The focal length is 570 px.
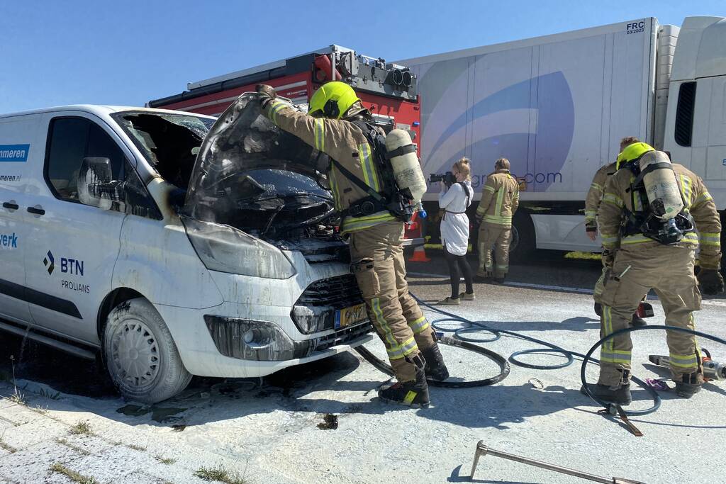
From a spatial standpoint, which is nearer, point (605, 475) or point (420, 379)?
point (605, 475)

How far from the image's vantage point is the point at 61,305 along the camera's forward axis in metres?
3.99

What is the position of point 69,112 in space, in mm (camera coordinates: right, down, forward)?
(-2109, -934, 4102)

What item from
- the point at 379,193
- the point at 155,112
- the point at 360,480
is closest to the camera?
the point at 360,480

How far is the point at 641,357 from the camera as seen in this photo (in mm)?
4668

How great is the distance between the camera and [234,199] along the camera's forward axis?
12.2 feet

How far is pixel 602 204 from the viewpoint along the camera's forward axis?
12.9 feet

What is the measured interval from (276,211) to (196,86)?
25.9 ft

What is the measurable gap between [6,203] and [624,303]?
14.8 ft

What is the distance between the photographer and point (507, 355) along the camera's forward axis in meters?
4.66

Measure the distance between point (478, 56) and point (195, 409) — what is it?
27.7 feet

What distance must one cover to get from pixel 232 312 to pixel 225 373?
1.28 ft

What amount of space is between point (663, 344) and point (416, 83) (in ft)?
19.9

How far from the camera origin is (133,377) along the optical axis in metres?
3.57

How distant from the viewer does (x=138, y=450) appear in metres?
2.89

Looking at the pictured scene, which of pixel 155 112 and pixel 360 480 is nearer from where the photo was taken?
pixel 360 480

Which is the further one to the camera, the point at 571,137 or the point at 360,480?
the point at 571,137

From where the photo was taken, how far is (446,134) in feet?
34.8

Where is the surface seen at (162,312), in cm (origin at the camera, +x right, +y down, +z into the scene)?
(-119, 41, 337)

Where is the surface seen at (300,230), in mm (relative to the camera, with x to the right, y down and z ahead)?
(-424, -78, 3900)

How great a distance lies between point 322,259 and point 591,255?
8005 millimetres

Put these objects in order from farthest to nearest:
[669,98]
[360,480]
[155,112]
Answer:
[669,98] → [155,112] → [360,480]

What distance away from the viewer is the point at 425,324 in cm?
402
